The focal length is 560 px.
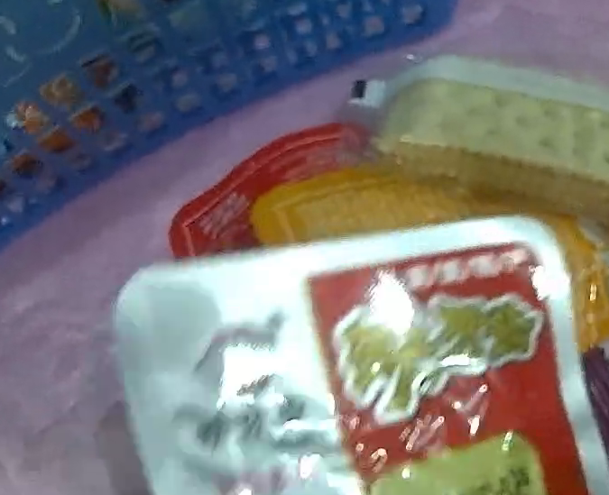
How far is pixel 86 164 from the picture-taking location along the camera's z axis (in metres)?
0.17

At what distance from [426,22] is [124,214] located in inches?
4.21

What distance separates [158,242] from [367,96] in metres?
0.07

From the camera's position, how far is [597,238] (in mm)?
121

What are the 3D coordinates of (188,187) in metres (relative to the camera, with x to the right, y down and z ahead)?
(-0.035, -0.019, 0.161)

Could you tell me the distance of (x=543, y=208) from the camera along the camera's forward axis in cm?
12.7

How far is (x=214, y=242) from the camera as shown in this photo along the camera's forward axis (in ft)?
0.47

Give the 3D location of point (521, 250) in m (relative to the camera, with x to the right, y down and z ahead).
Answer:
(0.041, 0.000, 0.100)

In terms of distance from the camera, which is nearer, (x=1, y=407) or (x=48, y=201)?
(x=1, y=407)

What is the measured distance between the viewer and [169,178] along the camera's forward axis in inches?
6.49

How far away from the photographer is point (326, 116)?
160mm

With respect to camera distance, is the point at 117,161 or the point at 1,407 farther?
the point at 117,161

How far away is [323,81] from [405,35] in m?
0.03

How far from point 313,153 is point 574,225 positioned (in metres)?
0.07

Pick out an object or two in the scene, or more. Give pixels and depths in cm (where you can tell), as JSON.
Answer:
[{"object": "red packet", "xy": [226, 208], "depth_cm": 14.7}, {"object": "cracker pack", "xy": [560, 145]}]

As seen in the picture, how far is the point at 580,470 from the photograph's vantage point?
8.6 cm

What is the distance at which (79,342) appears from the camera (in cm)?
14.7
